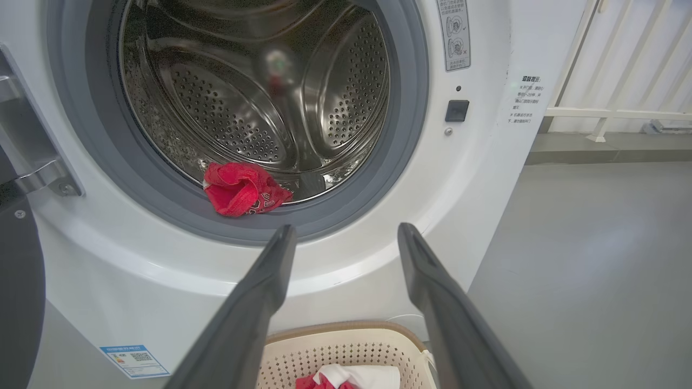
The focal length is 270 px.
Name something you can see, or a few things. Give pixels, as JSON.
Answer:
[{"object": "washing machine door", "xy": [17, 302]}]

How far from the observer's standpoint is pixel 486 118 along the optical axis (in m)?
0.276

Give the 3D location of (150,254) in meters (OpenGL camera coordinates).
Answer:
(-0.245, -0.058, -0.317)

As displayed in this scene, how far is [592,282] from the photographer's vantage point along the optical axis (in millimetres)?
688

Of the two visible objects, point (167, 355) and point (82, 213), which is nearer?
point (82, 213)

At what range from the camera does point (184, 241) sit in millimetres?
318

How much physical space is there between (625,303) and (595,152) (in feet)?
3.169

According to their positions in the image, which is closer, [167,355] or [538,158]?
[167,355]

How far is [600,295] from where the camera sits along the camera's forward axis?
65.5cm

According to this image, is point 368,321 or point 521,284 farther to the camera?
point 521,284

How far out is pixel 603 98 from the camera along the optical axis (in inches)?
49.35

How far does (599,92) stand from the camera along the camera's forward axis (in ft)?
4.074

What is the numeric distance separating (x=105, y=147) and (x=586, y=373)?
33.52 inches

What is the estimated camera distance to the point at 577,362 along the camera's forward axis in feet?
1.696

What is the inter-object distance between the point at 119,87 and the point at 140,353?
0.397m

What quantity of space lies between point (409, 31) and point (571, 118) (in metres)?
1.658

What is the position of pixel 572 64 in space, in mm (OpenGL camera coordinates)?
(1043, 672, -1163)

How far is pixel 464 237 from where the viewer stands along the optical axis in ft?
1.185
